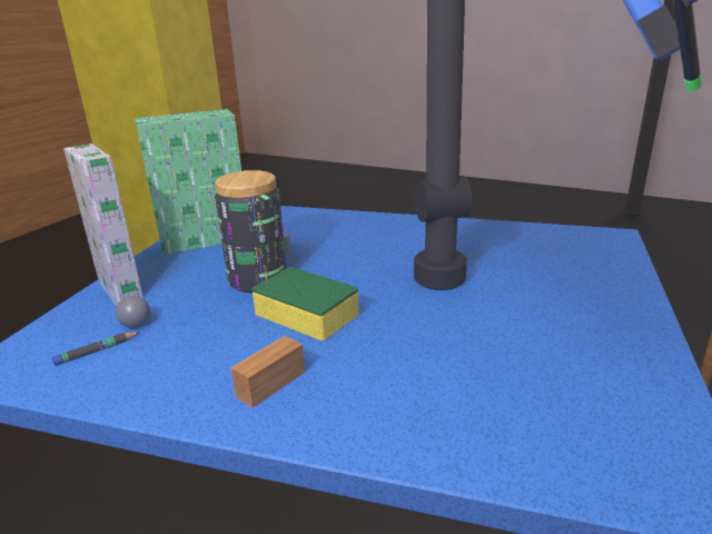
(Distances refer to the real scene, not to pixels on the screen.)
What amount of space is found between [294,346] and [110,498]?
116.4 cm

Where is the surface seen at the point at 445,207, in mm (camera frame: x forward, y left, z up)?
(691, -113, 75)

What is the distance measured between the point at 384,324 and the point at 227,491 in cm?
100.3

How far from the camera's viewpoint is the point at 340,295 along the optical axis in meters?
0.651

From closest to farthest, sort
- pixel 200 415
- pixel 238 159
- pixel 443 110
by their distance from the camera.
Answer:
1. pixel 200 415
2. pixel 443 110
3. pixel 238 159

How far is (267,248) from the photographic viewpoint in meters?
0.723

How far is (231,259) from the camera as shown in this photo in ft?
2.392

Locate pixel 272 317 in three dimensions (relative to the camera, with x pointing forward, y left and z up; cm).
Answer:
(67.4, 10.3, -6.2)

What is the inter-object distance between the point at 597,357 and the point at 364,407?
0.857 feet

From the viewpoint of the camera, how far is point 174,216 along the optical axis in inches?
33.76

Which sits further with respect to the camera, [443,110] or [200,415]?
[443,110]

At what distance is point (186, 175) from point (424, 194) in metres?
0.380

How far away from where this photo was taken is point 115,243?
0.699m

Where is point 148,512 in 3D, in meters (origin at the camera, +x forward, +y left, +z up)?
(1.387, 0.524, -0.620)

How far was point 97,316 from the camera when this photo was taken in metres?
0.706

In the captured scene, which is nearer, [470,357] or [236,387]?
[236,387]

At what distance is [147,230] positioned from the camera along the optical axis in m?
2.295

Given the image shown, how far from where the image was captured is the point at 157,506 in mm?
1402

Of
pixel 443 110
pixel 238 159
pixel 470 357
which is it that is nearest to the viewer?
pixel 470 357

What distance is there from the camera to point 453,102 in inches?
25.53

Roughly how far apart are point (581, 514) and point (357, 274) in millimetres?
449

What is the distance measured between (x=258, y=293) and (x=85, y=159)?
0.257m
